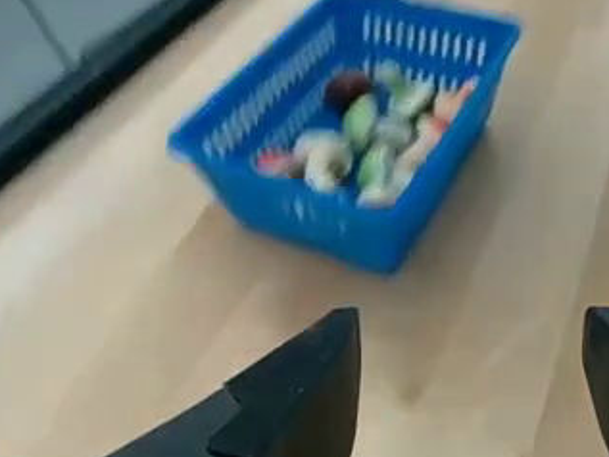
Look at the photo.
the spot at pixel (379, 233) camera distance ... 24.9 centimeters
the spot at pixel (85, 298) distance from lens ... 30.5 centimeters
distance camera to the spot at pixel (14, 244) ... 33.7 centimeters
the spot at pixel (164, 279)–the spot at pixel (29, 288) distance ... 6.3 centimeters
